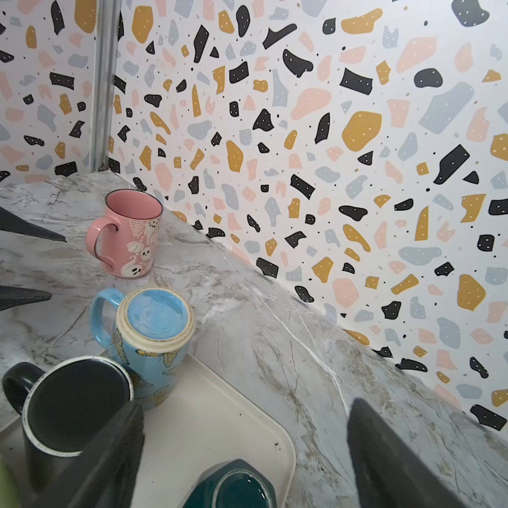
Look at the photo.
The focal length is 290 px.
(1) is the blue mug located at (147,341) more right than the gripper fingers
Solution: no
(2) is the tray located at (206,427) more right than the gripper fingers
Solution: no
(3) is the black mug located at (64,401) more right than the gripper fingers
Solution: no
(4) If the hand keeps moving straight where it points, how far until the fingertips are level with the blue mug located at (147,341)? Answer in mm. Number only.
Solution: 152
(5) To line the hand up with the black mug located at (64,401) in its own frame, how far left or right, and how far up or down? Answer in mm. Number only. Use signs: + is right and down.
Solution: -146, +119
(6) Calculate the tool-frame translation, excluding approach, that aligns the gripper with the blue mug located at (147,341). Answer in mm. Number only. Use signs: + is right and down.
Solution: -94, +111
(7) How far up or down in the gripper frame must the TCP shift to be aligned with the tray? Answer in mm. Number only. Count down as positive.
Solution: +251
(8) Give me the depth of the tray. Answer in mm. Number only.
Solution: 350
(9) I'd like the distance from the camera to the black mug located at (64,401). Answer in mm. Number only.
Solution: 233
